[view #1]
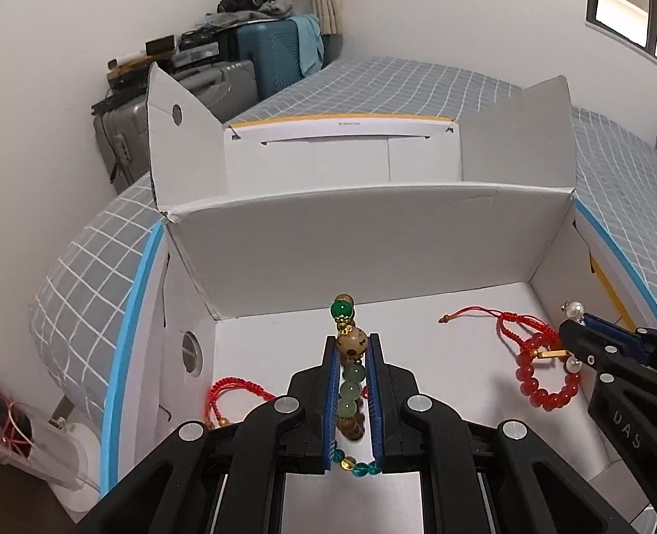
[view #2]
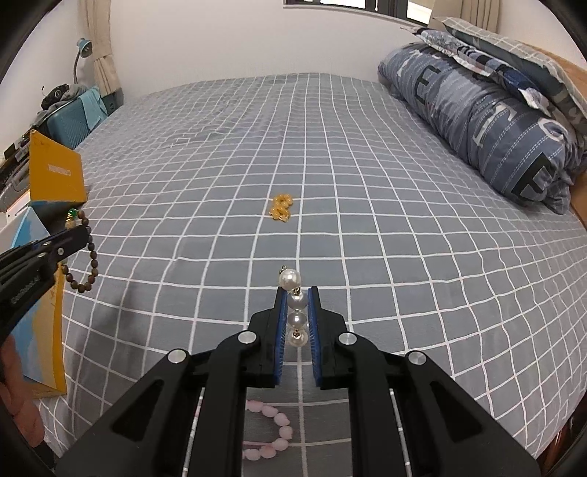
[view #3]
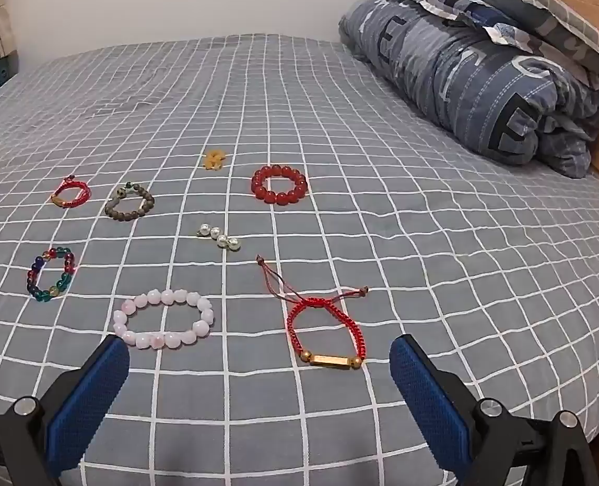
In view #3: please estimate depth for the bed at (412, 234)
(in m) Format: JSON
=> {"answer_m": 0.348}
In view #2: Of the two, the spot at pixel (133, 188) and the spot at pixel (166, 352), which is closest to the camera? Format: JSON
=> {"answer": "spot at pixel (166, 352)"}
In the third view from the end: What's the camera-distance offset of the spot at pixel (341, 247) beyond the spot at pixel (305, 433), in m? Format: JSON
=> {"answer_m": 0.156}
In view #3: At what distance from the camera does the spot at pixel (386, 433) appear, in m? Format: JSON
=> {"answer_m": 0.184}
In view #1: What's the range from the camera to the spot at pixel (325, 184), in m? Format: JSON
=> {"answer_m": 0.408}
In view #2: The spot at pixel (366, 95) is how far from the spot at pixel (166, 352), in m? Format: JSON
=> {"answer_m": 0.976}
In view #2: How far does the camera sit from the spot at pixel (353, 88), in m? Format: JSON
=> {"answer_m": 0.775}
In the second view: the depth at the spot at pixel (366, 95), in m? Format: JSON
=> {"answer_m": 0.745}
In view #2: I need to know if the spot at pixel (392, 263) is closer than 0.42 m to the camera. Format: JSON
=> {"answer": true}
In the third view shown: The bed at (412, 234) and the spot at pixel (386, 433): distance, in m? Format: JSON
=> {"answer_m": 0.223}
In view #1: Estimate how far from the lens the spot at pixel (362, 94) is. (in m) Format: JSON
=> {"answer_m": 0.784}
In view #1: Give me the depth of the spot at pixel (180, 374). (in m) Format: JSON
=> {"answer_m": 0.175}
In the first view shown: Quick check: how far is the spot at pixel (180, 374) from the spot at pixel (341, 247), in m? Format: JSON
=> {"answer_m": 0.145}
